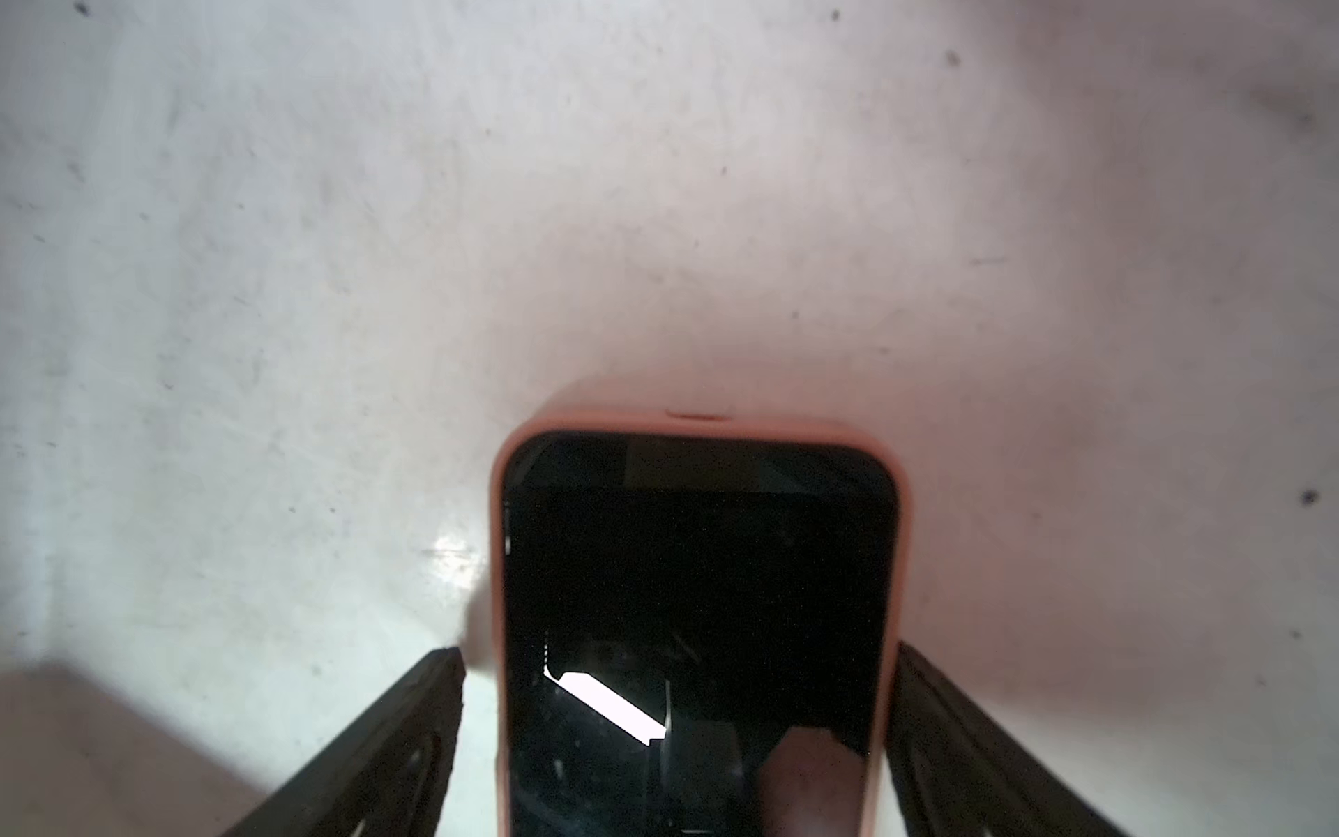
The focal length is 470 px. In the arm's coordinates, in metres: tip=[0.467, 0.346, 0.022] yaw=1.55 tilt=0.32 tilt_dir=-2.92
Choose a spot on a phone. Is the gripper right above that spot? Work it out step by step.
Phone: at (697, 581)
Where the gripper would land: (663, 682)
Gap right in the image ≈ 0.006 m
Gap up in the image ≈ 0.026 m
Image right, in the arm's axes = (cos(yaw), sin(yaw)) = (cos(1.55), sin(1.55)) = (0.021, 1.000)
Image up, in the arm's axes = (-sin(yaw), cos(yaw)) = (-1.000, 0.021)
Move = gap right · image right + gap up · image up = 0.006 · (0.021, 1.000) + 0.026 · (-1.000, 0.021) = (-0.026, 0.007) m
Goal = tip + move = (0.467, 0.346) + (-0.026, 0.007) = (0.441, 0.353) m
Distance to move = √((-0.026)² + 0.007²) = 0.027 m
Lined up (within 0.02 m)? 0.027 ≥ 0.02, so no
